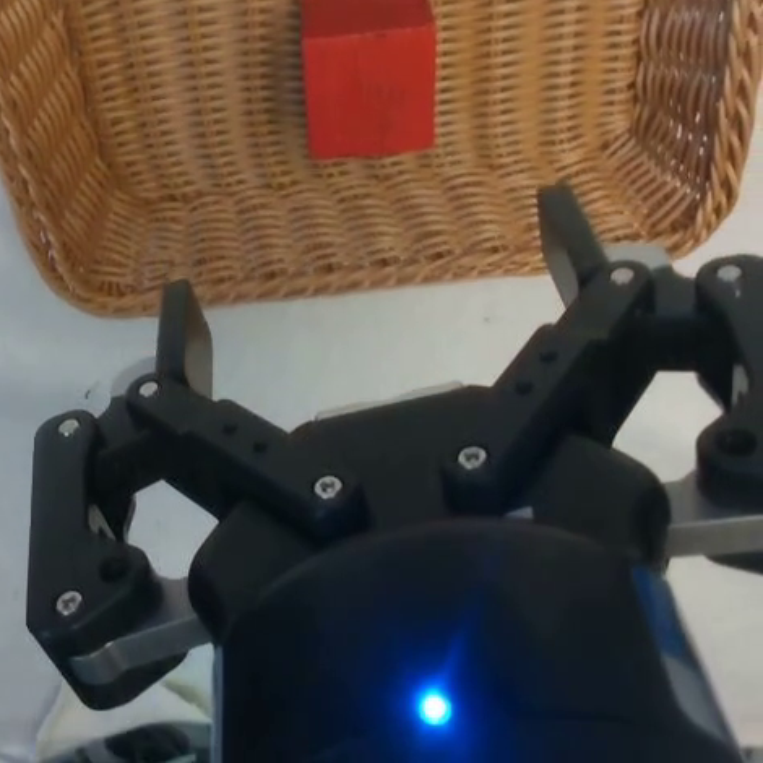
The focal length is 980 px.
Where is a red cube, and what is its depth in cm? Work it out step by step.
Location: (367, 36)
Edge pixels: (305, 73), (434, 67)
Span in pixels = √((434 - 305)² + (73 - 67)²) = 129 px
Physical span ≈ 4.9 cm
Distance from the camera = focal length × physical span / span in pixels = 980 × 4.9 / 129 = 37.2 cm
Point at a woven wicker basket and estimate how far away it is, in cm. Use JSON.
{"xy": [143, 104], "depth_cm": 44.0}
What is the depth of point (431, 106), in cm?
38.8
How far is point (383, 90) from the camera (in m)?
0.383
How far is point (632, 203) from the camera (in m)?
0.441
